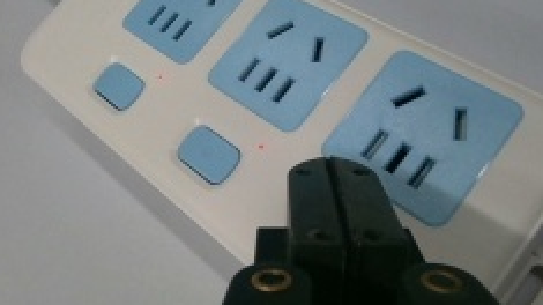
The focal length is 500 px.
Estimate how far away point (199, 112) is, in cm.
13.7
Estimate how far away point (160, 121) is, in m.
0.140
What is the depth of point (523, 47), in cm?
14.6
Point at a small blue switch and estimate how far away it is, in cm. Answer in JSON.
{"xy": [206, 153], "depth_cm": 13.1}
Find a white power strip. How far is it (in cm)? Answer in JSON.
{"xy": [225, 75], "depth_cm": 13.9}
